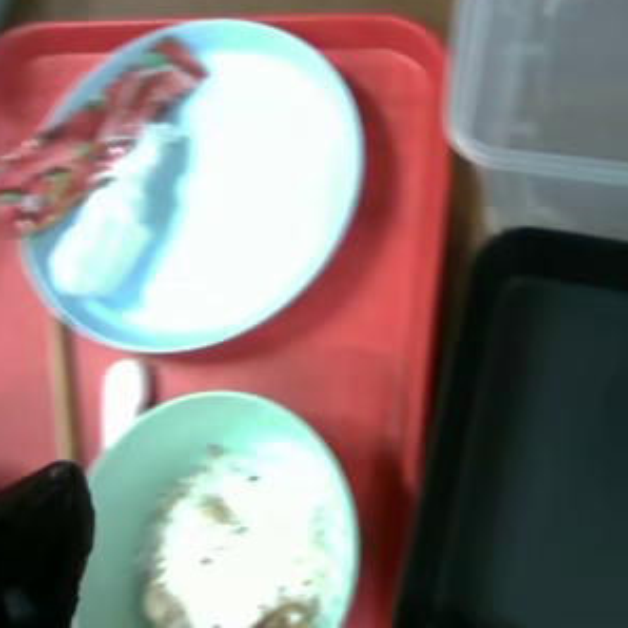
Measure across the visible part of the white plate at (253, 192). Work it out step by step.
True size ~ 18.2 cm
Opposite edges: (162, 351), (234, 22)
Size in the image = sqrt((234 - 162)**2 + (351 - 22)**2) = 337 px
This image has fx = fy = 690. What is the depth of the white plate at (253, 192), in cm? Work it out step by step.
Depth = focal length * true size / size in the image = 690 * 18.2 / 337 = 37.3 cm
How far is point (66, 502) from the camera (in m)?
0.088
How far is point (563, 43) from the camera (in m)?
0.356
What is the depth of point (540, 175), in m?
0.233
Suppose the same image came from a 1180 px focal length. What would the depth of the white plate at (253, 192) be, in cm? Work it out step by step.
Depth = focal length * true size / size in the image = 1180 * 18.2 / 337 = 63.7 cm
